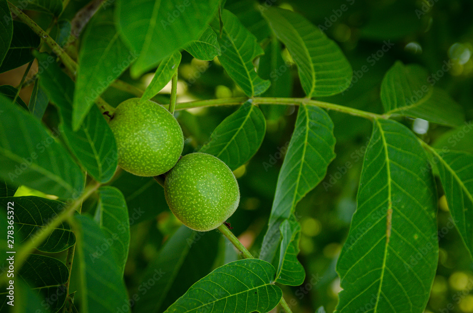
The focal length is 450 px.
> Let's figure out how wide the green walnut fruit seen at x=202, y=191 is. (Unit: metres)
My estimate is 0.04 metres.
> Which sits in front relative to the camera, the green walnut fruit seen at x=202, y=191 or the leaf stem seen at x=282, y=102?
Should be the green walnut fruit.
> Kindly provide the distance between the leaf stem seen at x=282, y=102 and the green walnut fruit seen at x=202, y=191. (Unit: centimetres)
Around 9 centimetres, point to point.
